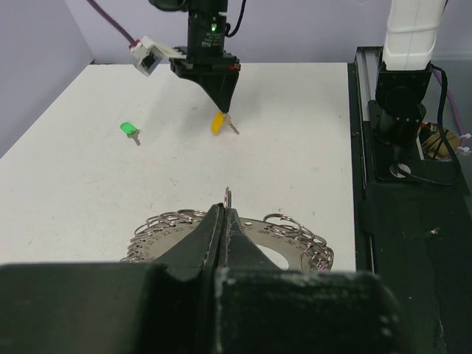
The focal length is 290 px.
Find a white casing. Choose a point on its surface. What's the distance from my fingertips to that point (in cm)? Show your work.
Where the fingertips would meet: pixel (224, 213), depth ≈ 14.9 cm
White casing: pixel (414, 21), depth ≈ 34.0 cm
Forward = object depth - fingertip depth = 34.0 - 14.9 = 19.1 cm
Right of the fingertips ≈ 21.8 cm
Down from the fingertips ≈ -20.5 cm
Distance = √(forward² + right² + down²) = √(19.1² + 21.8² + (-20.5)²) = 35.5 cm
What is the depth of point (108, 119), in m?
0.643
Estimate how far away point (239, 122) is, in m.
0.580
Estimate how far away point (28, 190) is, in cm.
53.6
